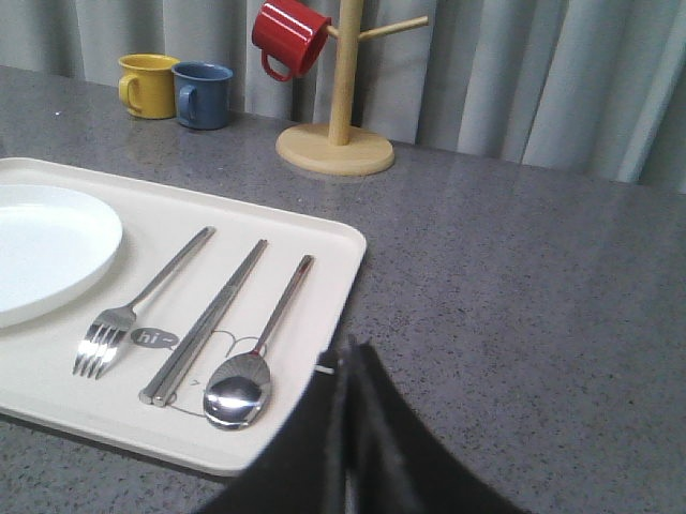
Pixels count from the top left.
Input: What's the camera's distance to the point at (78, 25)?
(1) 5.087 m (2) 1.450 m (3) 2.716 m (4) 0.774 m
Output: 4
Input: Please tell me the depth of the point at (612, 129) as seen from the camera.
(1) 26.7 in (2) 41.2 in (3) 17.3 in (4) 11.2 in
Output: 1
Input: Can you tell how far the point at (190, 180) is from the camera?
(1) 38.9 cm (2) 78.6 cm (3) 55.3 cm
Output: 3
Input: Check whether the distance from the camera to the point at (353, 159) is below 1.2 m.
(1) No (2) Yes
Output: 2
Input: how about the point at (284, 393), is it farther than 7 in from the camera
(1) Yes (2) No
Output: 1
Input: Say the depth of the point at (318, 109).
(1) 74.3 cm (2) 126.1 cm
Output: 1
